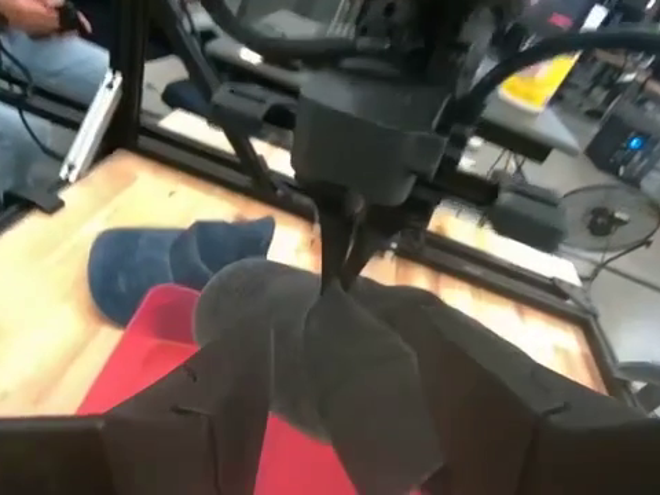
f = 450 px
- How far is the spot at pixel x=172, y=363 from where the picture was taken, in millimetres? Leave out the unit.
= 396
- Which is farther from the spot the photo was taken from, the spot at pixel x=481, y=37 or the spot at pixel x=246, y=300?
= spot at pixel x=246, y=300
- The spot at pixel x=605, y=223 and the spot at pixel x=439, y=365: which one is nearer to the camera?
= spot at pixel x=439, y=365
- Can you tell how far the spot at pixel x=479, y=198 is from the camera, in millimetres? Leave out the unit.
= 205
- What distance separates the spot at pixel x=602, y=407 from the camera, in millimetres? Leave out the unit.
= 64
